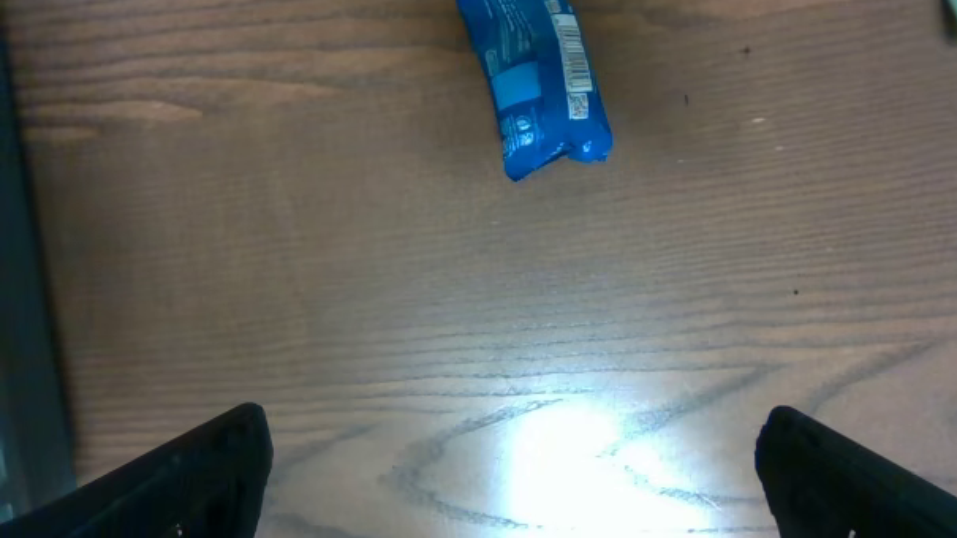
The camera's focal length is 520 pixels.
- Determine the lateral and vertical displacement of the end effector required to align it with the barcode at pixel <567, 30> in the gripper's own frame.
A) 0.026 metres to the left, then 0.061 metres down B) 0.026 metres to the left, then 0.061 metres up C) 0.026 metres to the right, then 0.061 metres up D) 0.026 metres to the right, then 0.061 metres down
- C)
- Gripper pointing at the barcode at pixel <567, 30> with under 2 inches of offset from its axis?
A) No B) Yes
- A)
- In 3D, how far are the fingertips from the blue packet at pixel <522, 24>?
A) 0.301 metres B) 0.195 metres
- B)
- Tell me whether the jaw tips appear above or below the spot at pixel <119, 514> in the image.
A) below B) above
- B)
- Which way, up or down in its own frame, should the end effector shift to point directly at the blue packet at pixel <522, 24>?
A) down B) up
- B)
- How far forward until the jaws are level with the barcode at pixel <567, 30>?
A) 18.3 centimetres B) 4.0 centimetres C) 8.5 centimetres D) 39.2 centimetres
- A)
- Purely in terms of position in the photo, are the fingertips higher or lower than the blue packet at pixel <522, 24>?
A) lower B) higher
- A)
